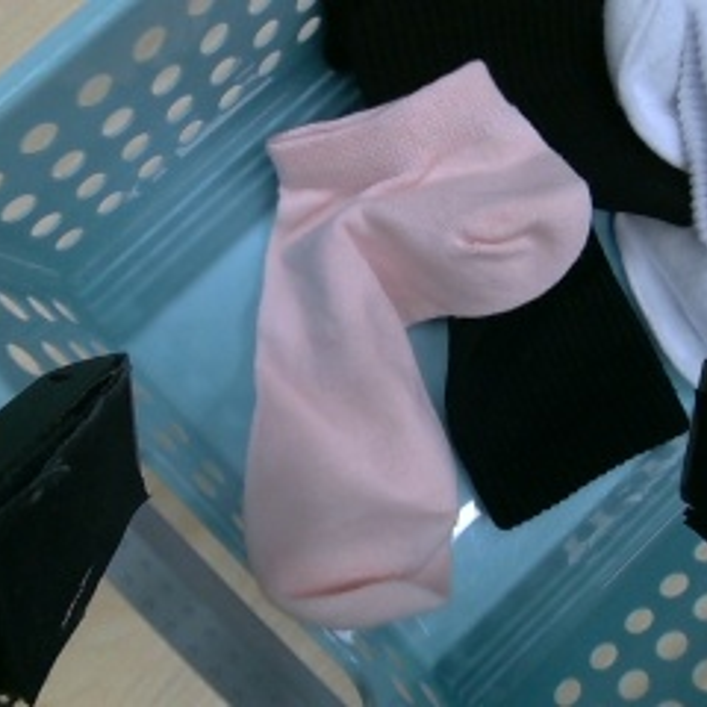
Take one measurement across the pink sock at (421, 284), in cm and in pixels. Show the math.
True size ≈ 13.8 cm
Edges: (398, 616), (436, 81)
Apparent size = √((436 − 398)² + (616 − 81)²) = 536 px
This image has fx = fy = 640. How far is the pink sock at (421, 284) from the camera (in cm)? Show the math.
Distance = focal length × true size / apparent size = 640 × 13.8 / 536 = 16.5 cm
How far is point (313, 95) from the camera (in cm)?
20.2
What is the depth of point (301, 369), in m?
0.189
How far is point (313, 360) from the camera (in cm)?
18.7
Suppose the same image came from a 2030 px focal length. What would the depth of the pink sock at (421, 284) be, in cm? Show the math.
Distance = focal length × true size / apparent size = 2030 × 13.8 / 536 = 52.3 cm
